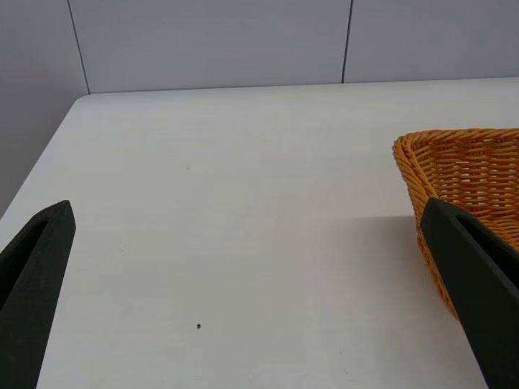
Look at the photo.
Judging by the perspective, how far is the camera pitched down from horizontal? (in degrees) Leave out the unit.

35

